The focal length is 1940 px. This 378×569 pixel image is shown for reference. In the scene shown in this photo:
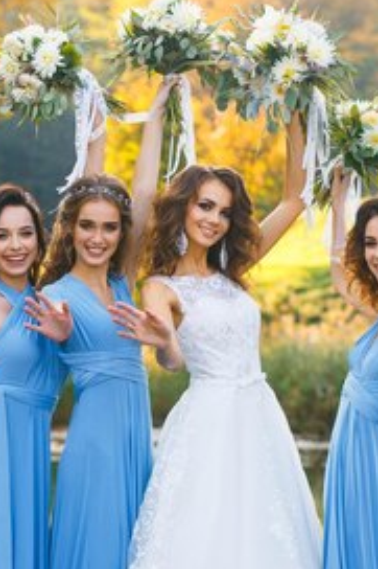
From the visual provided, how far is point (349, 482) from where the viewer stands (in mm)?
5141

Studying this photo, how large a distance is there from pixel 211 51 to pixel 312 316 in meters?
23.2

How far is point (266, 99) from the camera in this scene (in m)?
5.43

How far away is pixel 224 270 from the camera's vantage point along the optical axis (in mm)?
5249

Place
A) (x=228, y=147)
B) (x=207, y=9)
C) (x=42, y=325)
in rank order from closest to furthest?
1. (x=42, y=325)
2. (x=228, y=147)
3. (x=207, y=9)

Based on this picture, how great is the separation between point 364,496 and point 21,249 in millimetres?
1111

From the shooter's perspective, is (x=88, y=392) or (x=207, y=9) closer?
(x=88, y=392)

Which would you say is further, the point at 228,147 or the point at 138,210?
the point at 228,147

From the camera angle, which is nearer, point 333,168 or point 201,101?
point 333,168

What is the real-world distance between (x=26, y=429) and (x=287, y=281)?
79.6 ft

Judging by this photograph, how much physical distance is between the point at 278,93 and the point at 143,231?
0.55m

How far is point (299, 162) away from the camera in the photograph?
556cm

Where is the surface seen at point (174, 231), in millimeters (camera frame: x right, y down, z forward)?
(-39, -141, 5144)

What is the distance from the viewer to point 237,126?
2414 centimetres

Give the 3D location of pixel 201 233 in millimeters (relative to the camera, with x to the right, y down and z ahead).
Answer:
(33, -135, 5108)

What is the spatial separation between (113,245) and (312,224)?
0.59 metres

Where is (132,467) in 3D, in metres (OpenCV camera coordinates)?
(-0.15, 0.48, 5.13)

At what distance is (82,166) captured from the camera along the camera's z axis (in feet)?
17.7

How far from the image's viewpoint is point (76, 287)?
5101mm

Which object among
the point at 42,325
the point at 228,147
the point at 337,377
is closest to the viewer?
the point at 42,325

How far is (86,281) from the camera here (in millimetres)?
5144

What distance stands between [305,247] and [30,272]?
27751 mm

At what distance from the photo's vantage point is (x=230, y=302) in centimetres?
516
